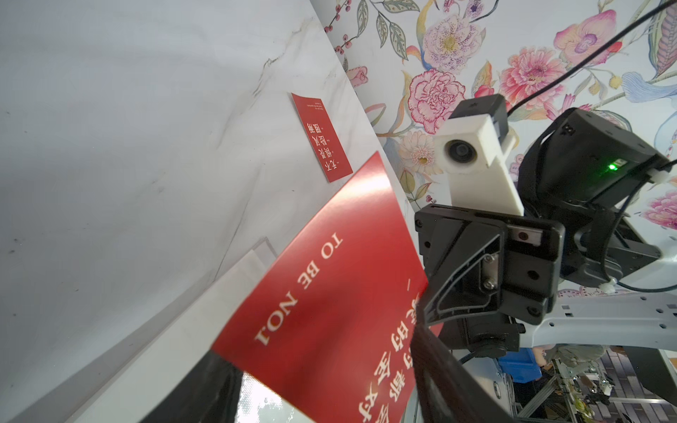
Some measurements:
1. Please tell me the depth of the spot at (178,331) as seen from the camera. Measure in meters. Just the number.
0.161
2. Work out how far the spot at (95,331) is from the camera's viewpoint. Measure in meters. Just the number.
0.135
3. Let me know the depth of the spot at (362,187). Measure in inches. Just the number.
4.4
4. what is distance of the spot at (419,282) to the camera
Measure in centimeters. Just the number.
14.6
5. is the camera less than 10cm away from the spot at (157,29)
Nope.
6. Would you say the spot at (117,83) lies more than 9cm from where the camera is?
Yep.
